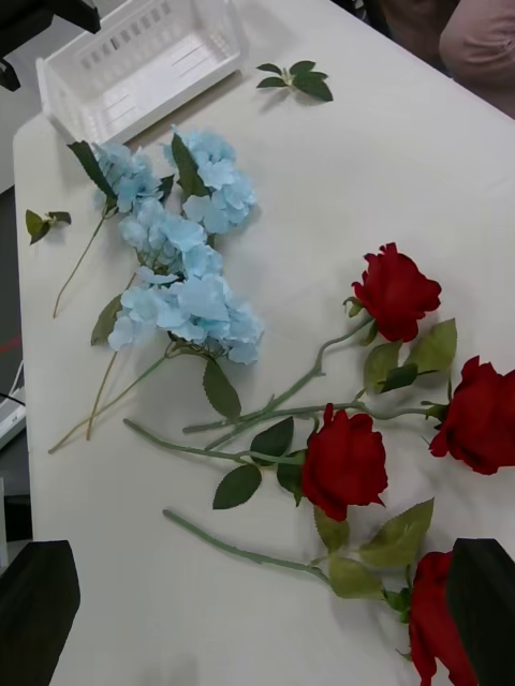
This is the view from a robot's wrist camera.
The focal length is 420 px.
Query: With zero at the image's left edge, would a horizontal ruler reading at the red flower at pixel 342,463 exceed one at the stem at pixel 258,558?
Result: Yes.
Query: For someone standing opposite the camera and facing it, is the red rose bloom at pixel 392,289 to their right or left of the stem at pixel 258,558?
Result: Left.
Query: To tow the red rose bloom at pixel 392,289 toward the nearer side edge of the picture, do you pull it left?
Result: No.
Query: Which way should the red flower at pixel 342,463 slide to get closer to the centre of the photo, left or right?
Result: Left.
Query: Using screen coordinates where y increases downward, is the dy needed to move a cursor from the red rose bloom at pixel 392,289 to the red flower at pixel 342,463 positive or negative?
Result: Positive.
